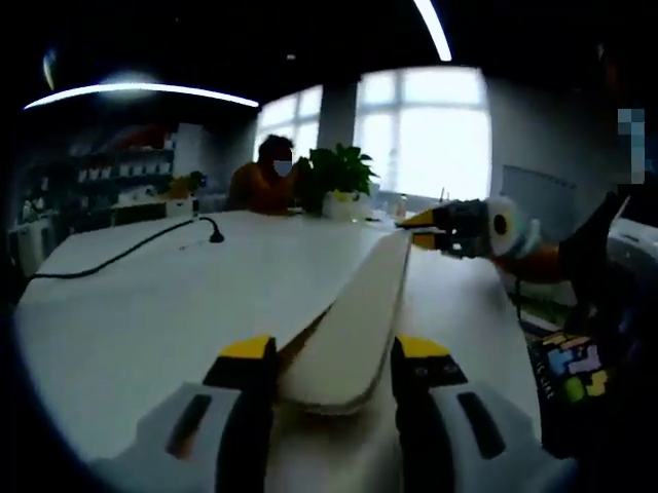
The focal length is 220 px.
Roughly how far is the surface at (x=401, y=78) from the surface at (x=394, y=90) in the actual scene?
Roughly 8.8 inches
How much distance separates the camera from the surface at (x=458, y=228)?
Roughly 9.9 inches
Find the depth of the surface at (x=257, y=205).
Roughly 42.4 inches
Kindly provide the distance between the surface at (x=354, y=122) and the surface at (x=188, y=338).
Roughly 118.3 inches
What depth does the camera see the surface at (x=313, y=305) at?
Roughly 9.4 inches
